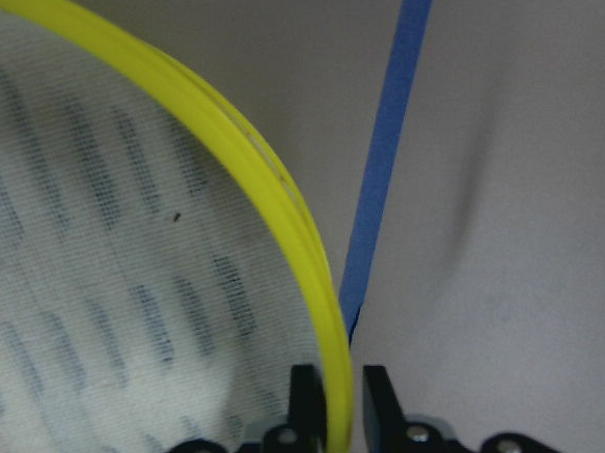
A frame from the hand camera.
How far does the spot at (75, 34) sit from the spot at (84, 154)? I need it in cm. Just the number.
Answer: 4.5
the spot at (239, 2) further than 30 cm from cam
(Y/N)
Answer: N
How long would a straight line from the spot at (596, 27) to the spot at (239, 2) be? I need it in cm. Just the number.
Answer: 12.5
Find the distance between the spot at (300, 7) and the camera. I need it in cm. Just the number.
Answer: 15.8
